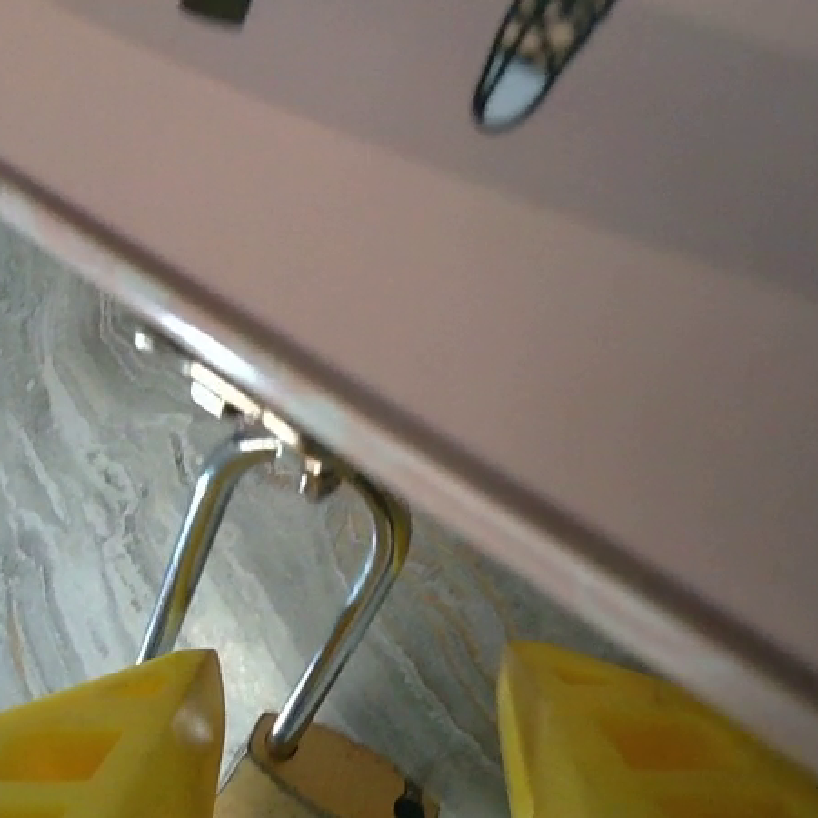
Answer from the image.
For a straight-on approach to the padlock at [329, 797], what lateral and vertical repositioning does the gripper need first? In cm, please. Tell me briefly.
The move is 0.4 cm to the left and 2.3 cm down.
